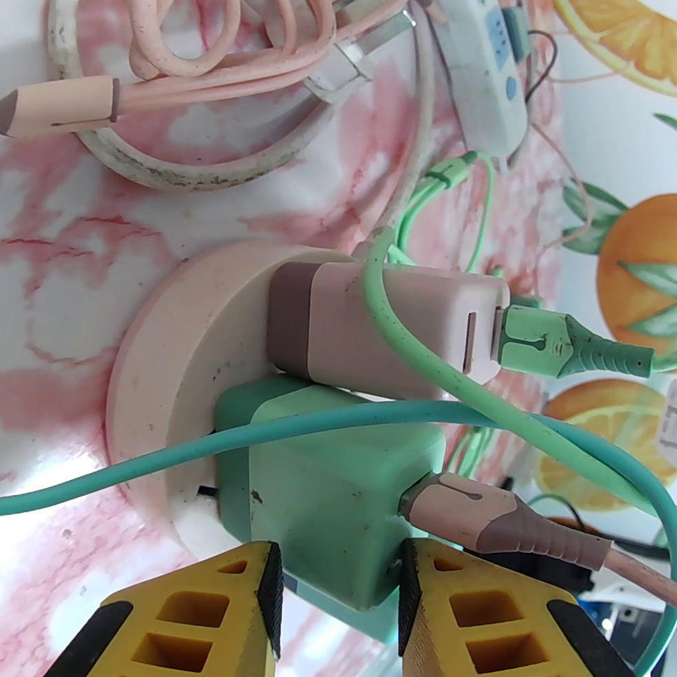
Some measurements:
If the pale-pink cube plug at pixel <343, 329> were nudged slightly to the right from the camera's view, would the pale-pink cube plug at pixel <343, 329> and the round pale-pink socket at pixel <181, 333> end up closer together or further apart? further apart
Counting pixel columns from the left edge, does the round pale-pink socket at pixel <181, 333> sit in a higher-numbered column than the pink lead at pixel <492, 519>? no
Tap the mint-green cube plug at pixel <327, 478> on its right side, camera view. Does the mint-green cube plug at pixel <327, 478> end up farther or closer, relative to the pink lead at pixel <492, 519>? farther
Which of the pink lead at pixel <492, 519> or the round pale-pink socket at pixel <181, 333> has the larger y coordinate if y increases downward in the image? the pink lead
